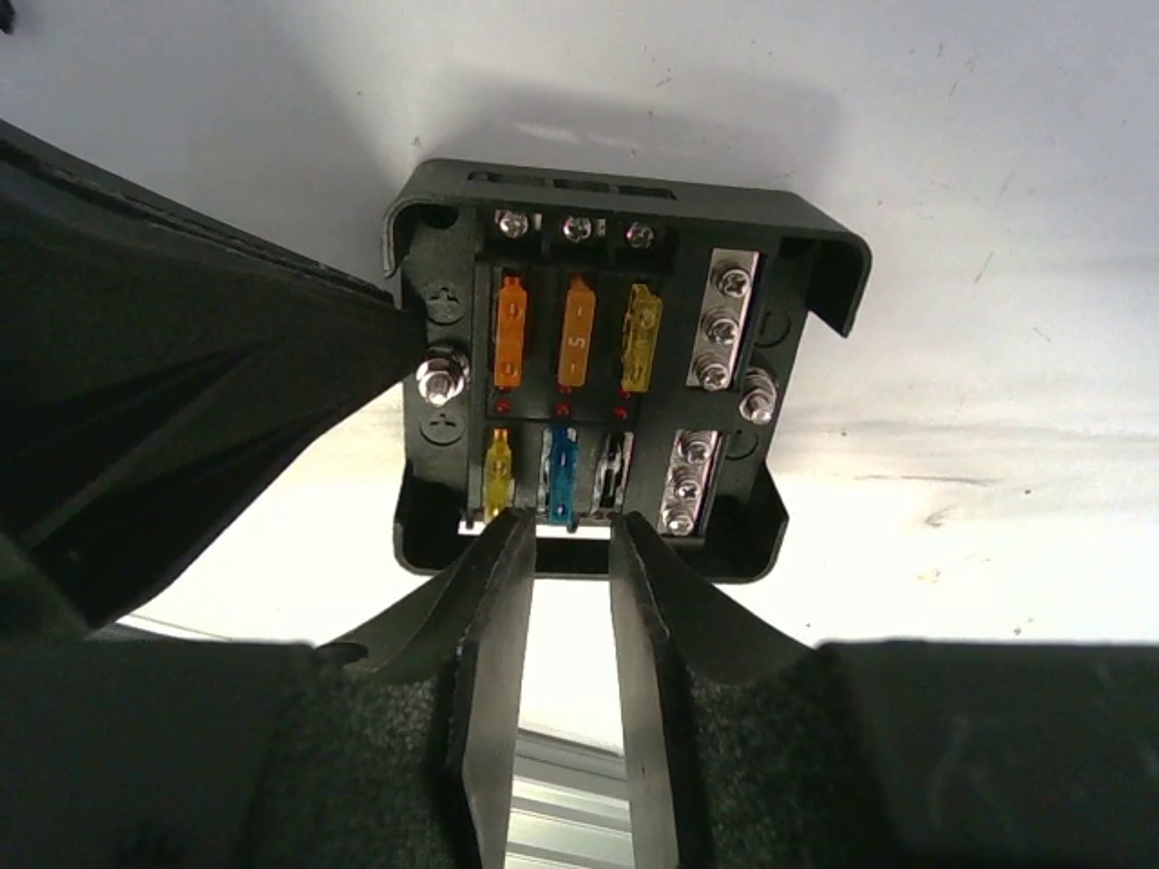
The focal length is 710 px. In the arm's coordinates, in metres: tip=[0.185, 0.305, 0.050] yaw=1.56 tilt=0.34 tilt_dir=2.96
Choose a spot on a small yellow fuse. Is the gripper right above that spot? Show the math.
Small yellow fuse: at (641, 321)
Where the gripper would land: (556, 491)
Error right in the image ≈ 0.017 m
Error up in the image ≈ 0.041 m
Image right, in the arm's axes = (cos(yaw), sin(yaw)) = (cos(1.56), sin(1.56)) = (0.011, 1.000)
Image up, in the arm's axes = (-sin(yaw), cos(yaw)) = (-1.000, 0.011)
Move = error right × image right + error up × image up = 0.017 × (0.011, 1.000) + 0.041 × (-1.000, 0.011) = (-0.041, 0.017) m
Goal = tip + move = (0.185, 0.305) + (-0.041, 0.017) = (0.144, 0.322) m
Length of the move = √((-0.041)² + 0.017²) = 0.044 m
Lined up (within 0.02 m)? 0.044 ≥ 0.02, so no
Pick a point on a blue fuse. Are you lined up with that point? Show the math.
Blue fuse: at (562, 460)
Where the gripper would land: (556, 491)
Error right in the image ≈ 0.001 m
Error up in the image ≈ 0.008 m
Image right, in the arm's axes = (cos(yaw), sin(yaw)) = (cos(1.56), sin(1.56)) = (0.011, 1.000)
Image up, in the arm's axes = (-sin(yaw), cos(yaw)) = (-1.000, 0.011)
Move = error right × image right + error up × image up = 0.001 × (0.011, 1.000) + 0.008 × (-1.000, 0.011) = (-0.008, 0.001) m
Goal = tip + move = (0.185, 0.305) + (-0.008, 0.001) = (0.177, 0.306) m
Length of the move = √((-0.008)² + 0.001²) = 0.008 m
Lined up (within 0.02 m)? 0.008 < 0.02, so yes
